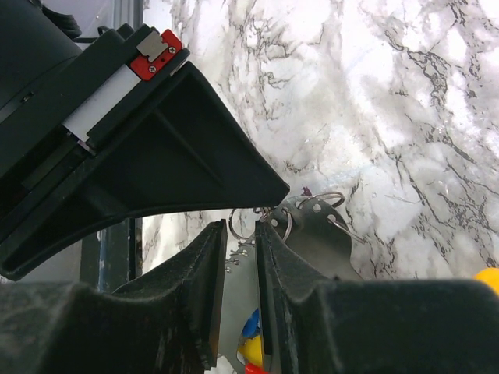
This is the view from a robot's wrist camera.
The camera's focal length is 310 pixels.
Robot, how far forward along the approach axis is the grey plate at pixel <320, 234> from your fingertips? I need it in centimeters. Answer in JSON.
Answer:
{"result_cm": 0.8}
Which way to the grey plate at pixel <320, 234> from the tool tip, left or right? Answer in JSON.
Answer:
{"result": "right"}
